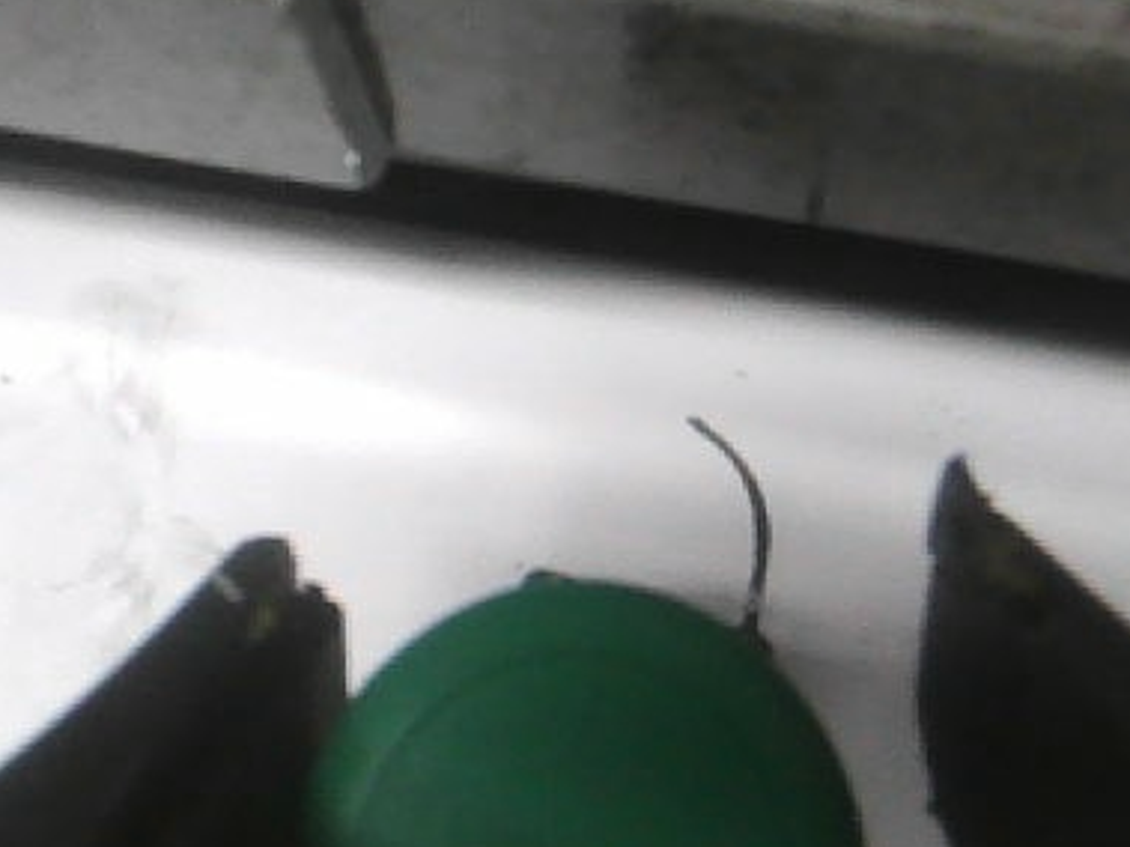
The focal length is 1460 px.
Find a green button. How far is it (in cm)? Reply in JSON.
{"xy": [582, 788], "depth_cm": 9.5}
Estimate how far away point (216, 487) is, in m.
0.180
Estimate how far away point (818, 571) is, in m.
0.179
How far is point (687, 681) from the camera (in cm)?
9.8
